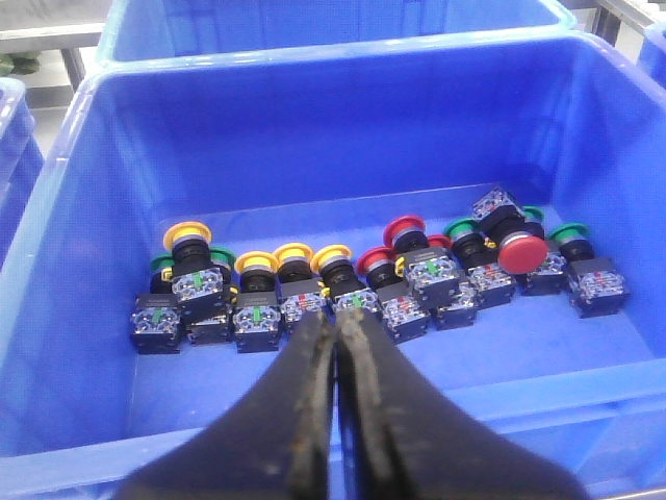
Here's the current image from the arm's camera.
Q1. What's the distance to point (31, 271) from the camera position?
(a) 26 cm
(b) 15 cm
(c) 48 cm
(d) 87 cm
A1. (a) 26 cm

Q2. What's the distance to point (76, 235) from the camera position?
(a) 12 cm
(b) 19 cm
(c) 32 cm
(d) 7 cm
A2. (c) 32 cm

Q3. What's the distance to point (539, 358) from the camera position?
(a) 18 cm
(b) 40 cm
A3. (b) 40 cm

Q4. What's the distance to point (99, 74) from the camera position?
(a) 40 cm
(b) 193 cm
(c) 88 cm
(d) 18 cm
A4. (a) 40 cm

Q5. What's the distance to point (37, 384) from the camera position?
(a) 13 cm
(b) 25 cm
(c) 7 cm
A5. (b) 25 cm

